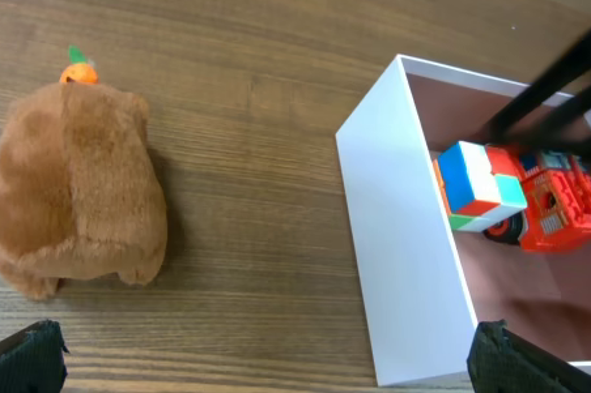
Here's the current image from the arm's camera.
Q: Which direction, left or right, would a camera pan that heads toward the brown plush toy?
1) left
2) right
A: 1)
Q: Sweeping your eyes across from the left edge, would the brown plush toy be seen before or after the midpoint?
1) after
2) before
A: 2)
